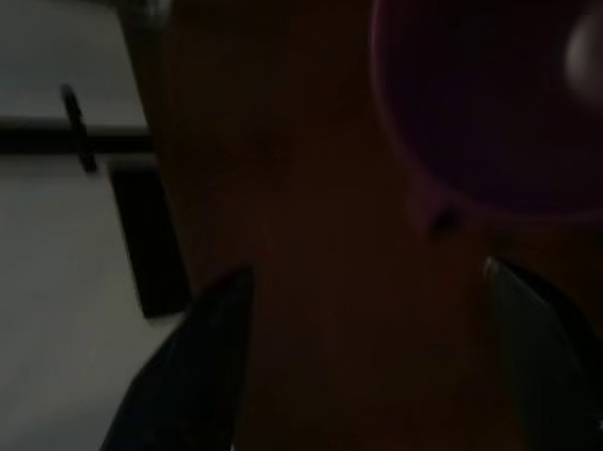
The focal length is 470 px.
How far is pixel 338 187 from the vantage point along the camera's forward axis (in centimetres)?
25.9

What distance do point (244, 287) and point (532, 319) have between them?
5.8cm

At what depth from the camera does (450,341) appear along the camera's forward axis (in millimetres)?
207

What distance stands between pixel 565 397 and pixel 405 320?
0.517 feet

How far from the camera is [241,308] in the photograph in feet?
0.319

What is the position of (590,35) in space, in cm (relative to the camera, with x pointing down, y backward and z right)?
(-6.3, -14.8, 9.6)

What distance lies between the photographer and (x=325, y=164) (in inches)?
10.47

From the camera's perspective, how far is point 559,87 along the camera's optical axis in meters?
0.154

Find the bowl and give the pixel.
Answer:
[535,80]

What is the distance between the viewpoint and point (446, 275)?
200mm

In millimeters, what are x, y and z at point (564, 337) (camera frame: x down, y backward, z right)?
(18, -75, 43)

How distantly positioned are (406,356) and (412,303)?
0.029 metres

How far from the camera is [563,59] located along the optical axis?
0.154 m

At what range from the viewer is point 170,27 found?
394 mm

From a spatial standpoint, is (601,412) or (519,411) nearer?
(601,412)
